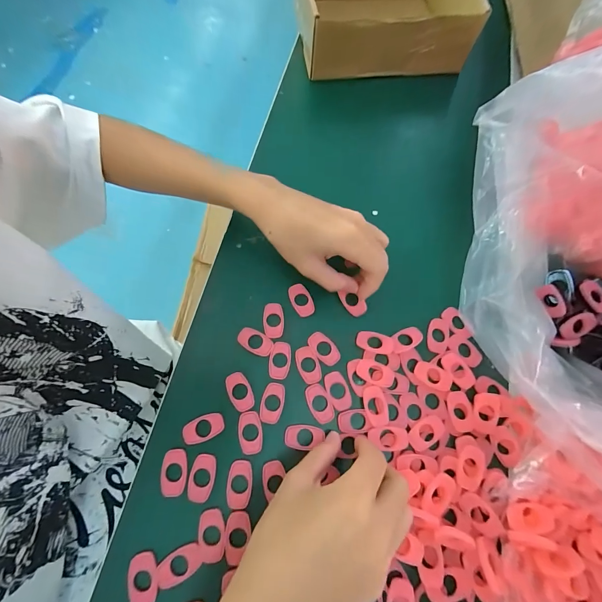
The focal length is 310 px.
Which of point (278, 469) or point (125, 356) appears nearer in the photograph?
point (278, 469)

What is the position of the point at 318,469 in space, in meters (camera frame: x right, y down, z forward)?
(0.012, 0.117, 0.215)

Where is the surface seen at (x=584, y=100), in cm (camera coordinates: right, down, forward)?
(19.1, -13.5, 20.9)

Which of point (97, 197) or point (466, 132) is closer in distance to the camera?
point (97, 197)

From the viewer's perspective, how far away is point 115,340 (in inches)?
12.36

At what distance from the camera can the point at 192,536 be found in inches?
9.10

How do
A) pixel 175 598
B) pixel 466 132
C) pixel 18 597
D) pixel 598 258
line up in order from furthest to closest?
1. pixel 466 132
2. pixel 598 258
3. pixel 18 597
4. pixel 175 598

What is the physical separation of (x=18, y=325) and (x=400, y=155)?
1.775 ft

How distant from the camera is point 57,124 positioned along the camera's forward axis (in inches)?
10.80

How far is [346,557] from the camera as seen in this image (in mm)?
172

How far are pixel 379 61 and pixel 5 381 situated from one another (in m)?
0.529

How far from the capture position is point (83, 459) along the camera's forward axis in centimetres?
31.4

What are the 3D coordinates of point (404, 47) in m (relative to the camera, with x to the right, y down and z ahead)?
(0.124, -0.305, 0.373)

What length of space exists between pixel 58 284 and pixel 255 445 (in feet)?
0.696

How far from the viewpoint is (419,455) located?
0.250 metres

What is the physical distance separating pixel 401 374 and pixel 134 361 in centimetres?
27.7

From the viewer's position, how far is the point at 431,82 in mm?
416

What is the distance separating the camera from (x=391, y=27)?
349 millimetres

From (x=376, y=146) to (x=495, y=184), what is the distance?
0.283 metres

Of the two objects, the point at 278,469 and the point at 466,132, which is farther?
the point at 466,132

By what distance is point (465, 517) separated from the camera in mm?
234

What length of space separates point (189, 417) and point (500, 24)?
0.726 meters

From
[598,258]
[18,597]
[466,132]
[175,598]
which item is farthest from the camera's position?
[466,132]
